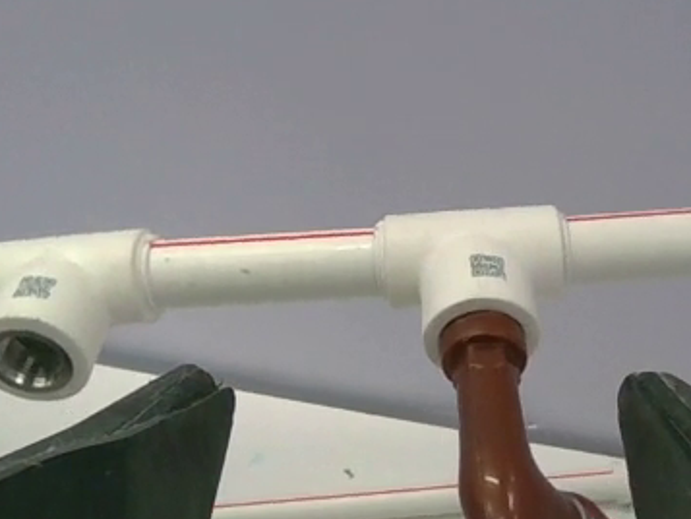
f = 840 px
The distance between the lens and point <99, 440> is 10.6 centimeters.
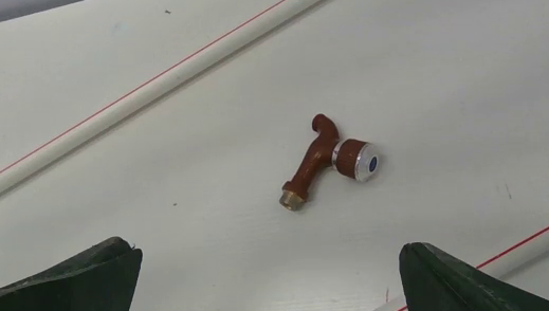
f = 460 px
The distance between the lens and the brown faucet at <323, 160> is 46.1 centimeters.
